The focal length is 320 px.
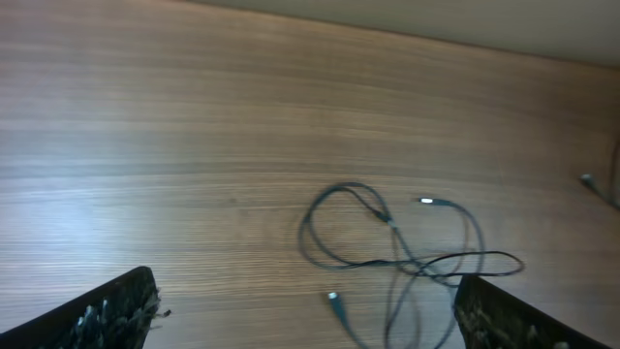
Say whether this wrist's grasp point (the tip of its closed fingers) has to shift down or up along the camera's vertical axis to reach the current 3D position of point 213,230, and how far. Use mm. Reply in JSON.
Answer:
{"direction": "down", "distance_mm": 33}

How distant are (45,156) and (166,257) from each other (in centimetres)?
17.9

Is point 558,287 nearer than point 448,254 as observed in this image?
No

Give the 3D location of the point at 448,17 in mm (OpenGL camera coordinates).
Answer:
(212, 243, -481)

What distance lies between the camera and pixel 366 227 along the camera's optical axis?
1.387 feet

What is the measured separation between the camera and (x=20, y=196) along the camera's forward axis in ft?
1.123

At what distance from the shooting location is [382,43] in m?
0.488

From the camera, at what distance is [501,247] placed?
463 millimetres

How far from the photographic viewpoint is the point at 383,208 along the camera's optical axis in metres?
0.434

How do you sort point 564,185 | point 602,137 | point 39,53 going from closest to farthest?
point 39,53, point 564,185, point 602,137

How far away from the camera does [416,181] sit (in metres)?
0.453

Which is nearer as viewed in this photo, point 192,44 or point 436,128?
point 192,44

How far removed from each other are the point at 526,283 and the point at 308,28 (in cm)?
49.7

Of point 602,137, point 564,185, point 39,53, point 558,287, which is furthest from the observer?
point 602,137

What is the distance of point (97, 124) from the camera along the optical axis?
37.4cm

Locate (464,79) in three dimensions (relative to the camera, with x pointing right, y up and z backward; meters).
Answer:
(0.251, 0.157, -0.510)

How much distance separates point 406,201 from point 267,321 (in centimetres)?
24.2

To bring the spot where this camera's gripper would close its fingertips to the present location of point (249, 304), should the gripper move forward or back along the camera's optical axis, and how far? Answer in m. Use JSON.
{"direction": "forward", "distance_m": 0.276}

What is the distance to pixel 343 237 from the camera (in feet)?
1.356

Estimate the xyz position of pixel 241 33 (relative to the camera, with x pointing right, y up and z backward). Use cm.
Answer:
(-9.7, 19.9, -43.8)

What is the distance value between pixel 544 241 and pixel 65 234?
65.1 centimetres

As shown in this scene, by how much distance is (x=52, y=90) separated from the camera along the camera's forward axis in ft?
1.217

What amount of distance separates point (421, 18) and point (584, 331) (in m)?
0.532

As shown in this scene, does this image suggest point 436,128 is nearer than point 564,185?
Yes

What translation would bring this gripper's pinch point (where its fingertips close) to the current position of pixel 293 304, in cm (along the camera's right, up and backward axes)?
(-2.0, -12.4, -28.7)

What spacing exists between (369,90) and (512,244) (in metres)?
0.316

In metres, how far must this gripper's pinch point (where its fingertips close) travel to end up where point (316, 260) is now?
0.313
